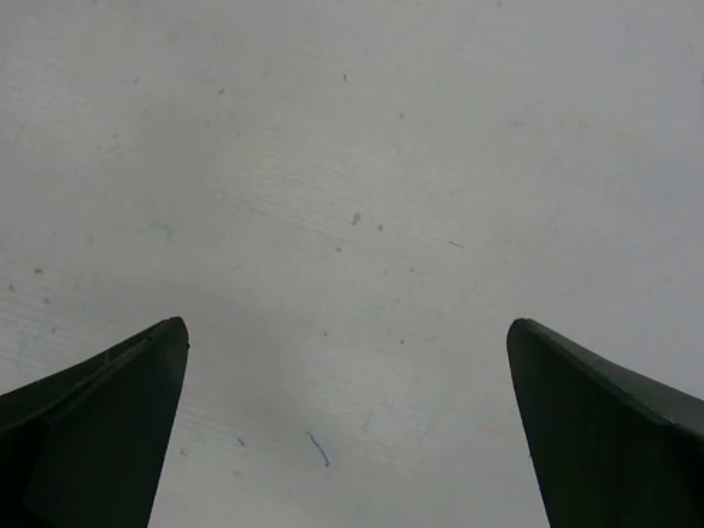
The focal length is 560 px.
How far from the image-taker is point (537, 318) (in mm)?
347

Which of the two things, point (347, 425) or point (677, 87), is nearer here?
point (347, 425)

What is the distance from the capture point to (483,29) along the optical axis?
332 mm

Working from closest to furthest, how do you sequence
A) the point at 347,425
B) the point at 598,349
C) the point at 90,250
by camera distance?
the point at 90,250
the point at 347,425
the point at 598,349

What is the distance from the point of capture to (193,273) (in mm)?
303

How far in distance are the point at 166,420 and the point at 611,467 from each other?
0.10 metres

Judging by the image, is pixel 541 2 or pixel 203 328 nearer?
pixel 203 328

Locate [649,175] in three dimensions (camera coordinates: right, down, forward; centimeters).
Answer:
(19.3, -5.8, 36.0)

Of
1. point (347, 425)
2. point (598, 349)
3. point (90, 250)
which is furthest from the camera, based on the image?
point (598, 349)

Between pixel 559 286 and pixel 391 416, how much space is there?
0.13 metres

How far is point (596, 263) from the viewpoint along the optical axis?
1.163ft

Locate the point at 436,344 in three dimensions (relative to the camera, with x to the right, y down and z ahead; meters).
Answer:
(0.050, 0.048, 0.334)

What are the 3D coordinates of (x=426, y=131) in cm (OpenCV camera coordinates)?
(4.4, -7.8, 32.7)

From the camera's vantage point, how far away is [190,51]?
29.8 cm

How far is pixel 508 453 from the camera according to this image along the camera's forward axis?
1.139ft

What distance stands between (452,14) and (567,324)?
20.2cm

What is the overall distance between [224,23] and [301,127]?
0.07 meters

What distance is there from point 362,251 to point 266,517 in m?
0.16

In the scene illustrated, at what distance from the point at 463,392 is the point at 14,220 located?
0.27m

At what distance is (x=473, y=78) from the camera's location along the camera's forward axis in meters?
0.33

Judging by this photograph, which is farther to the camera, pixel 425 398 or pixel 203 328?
pixel 425 398

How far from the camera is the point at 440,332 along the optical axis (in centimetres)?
33.4

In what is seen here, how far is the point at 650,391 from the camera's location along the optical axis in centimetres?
9.4
